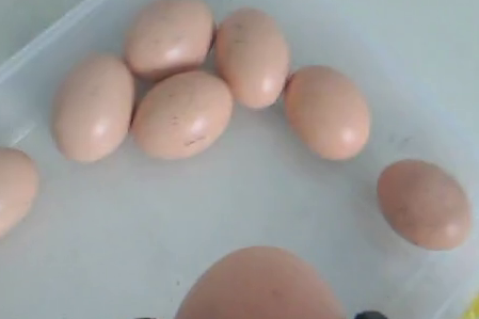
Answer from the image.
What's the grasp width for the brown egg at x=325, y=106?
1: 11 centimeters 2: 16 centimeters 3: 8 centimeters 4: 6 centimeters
4
